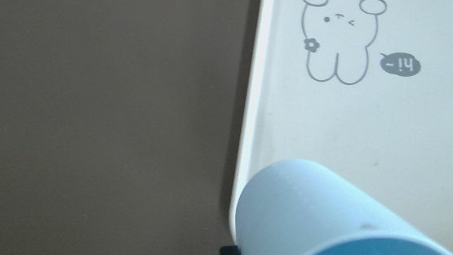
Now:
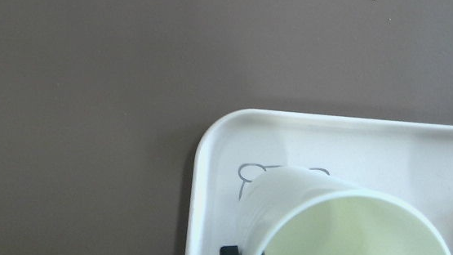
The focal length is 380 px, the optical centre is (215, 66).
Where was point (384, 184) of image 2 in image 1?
[436, 16]
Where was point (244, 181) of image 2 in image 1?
[307, 4]
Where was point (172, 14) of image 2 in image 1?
out of view
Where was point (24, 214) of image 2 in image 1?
[103, 17]
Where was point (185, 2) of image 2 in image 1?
out of view
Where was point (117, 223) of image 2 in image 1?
[186, 31]
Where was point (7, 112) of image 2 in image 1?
out of view
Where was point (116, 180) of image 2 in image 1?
out of view
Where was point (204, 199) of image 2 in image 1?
[268, 13]
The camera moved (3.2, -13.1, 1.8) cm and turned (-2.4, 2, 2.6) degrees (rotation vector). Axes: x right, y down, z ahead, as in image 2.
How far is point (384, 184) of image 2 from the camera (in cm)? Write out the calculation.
Same point in image 1: (436, 16)
Lens distortion: small
Corrected for the turn = (436, 16) rotated by (2.4, -2, -2.6) degrees = (417, -9)
Parallax in y = -9 − 184 = -193 px
Pixels from centre = -9 − 66 = -75 px
Depth = (focal length × move down − pixels from centre × move ahead) / parallax = (380 × (-13.1) − (-75) × 1.8) / (-193) = (-4978 − (-135)) / (-193) = -4843 / (-193) = 25.1 cm
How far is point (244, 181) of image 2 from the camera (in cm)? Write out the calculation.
Same point in image 1: (307, 4)
Lens distortion: small
Corrected for the turn = (307, 4) rotated by (2.4, -2, -2.6) degrees = (290, -16)
Parallax in y = -16 − 181 = -197 px
Pixels from centre = -16 − 66 = -82 px
Depth = (focal length × move down − pixels from centre × move ahead) / parallax = (380 × (-13.1) − (-82) × 1.8) / (-197) = (-4978 − (-147.6)) / (-197) = -4830.4 / (-197) = 24.5 cm
